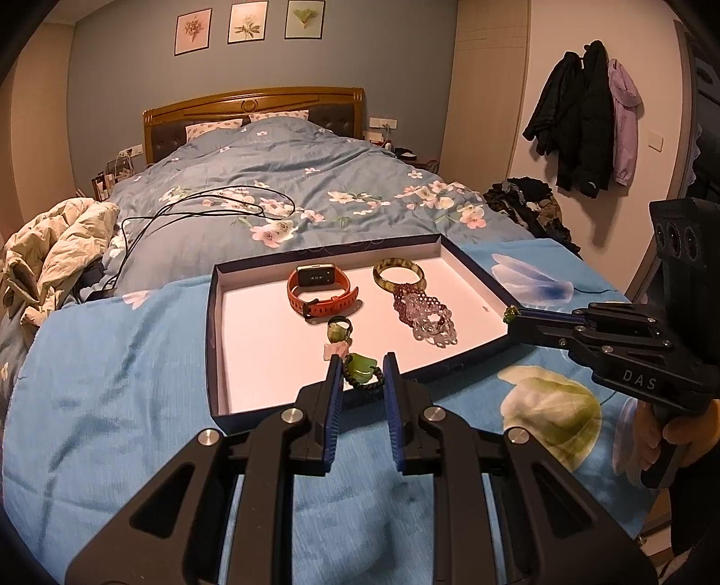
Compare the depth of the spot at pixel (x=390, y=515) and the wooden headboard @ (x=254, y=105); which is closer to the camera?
The spot at pixel (x=390, y=515).
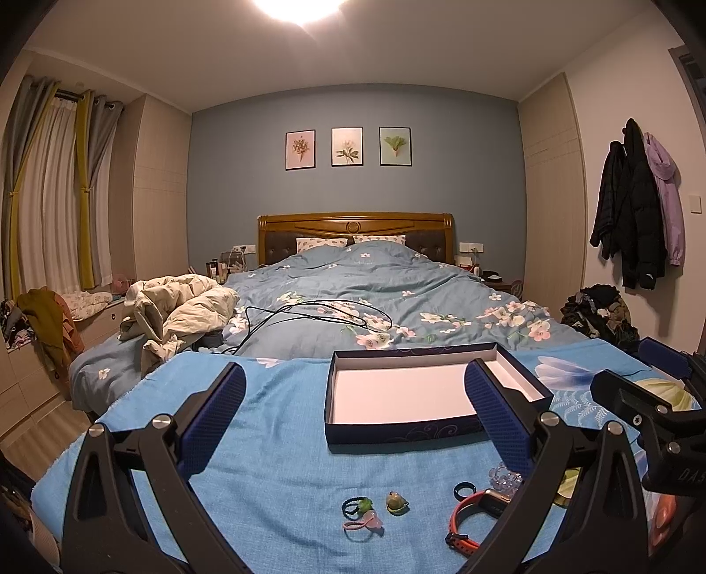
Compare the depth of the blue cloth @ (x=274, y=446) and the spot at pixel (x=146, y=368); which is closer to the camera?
The blue cloth @ (x=274, y=446).
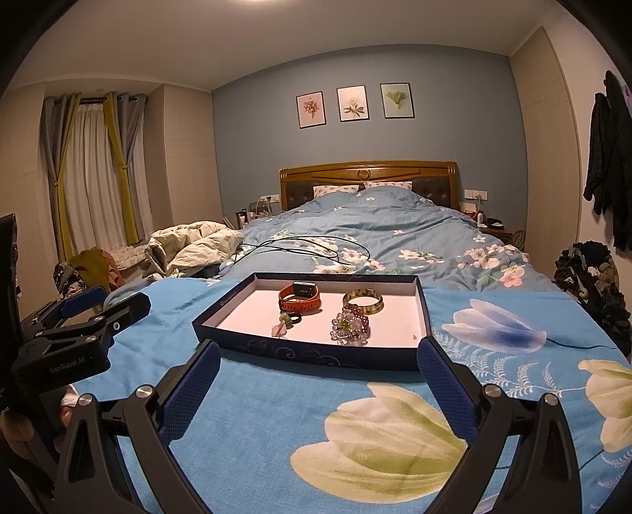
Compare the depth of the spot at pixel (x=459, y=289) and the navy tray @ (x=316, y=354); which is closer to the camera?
The navy tray @ (x=316, y=354).
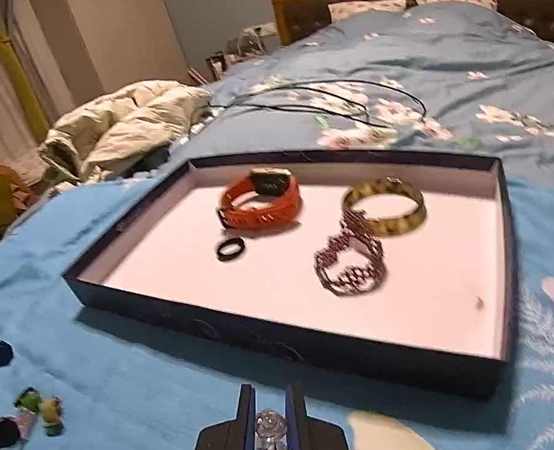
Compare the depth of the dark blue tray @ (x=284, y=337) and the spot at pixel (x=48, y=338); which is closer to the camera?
The dark blue tray @ (x=284, y=337).
